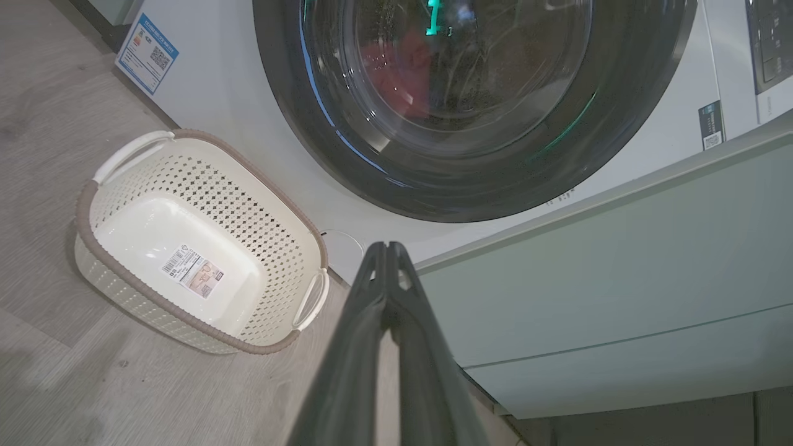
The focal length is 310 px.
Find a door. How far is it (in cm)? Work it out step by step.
Pixel: (619, 124)
Opposite edges: (282, 111), (651, 111)
Apparent span = 651 - 282 = 369 px
Actual span: about 46.4 cm
Distance from the camera = focal length * actual span / apparent span = 310 * 46.4 / 369 = 39.0 cm
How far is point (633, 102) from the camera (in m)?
0.341
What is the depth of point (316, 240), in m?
0.519
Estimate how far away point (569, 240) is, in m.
0.515
